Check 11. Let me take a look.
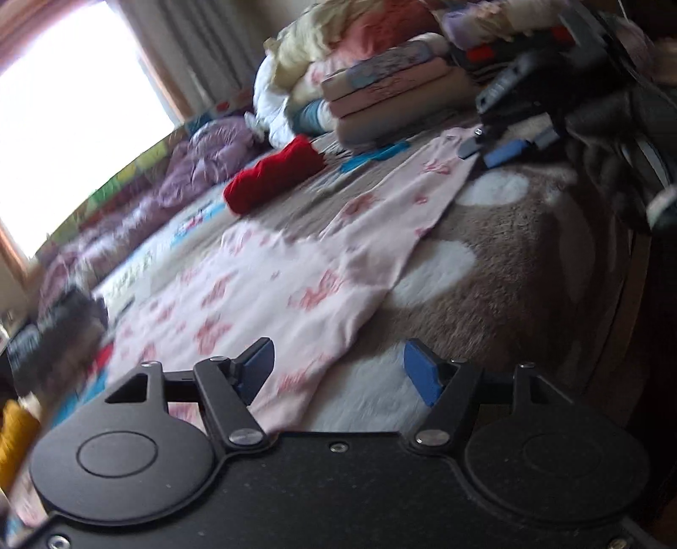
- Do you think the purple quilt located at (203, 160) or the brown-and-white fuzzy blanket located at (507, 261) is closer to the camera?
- the brown-and-white fuzzy blanket
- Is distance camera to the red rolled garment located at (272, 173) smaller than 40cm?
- no
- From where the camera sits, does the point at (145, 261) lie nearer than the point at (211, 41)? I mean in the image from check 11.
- yes
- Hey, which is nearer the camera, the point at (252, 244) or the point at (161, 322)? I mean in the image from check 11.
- the point at (161, 322)
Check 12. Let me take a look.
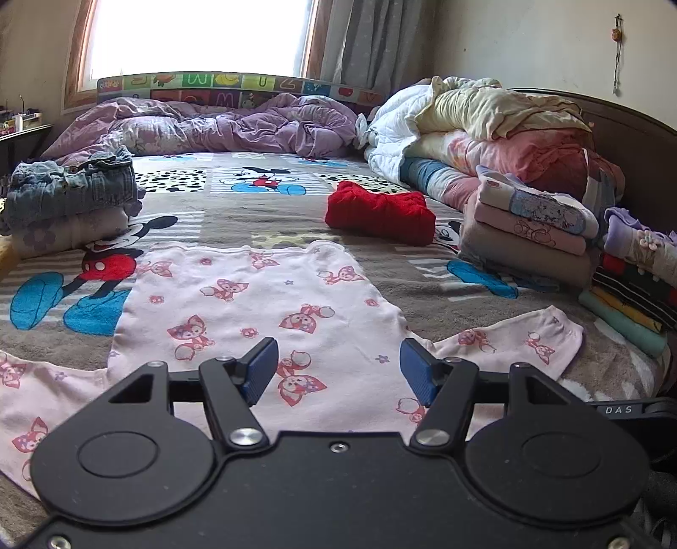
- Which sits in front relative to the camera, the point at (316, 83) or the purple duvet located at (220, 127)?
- the purple duvet located at (220, 127)
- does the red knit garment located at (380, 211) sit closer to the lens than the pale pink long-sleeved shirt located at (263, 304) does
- no
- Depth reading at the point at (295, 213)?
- 57.6cm
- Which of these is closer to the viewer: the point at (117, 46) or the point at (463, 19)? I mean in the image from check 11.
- the point at (463, 19)
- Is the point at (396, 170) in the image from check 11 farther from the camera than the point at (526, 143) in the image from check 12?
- no
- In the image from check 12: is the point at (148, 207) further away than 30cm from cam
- yes
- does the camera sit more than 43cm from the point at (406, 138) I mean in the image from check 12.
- yes
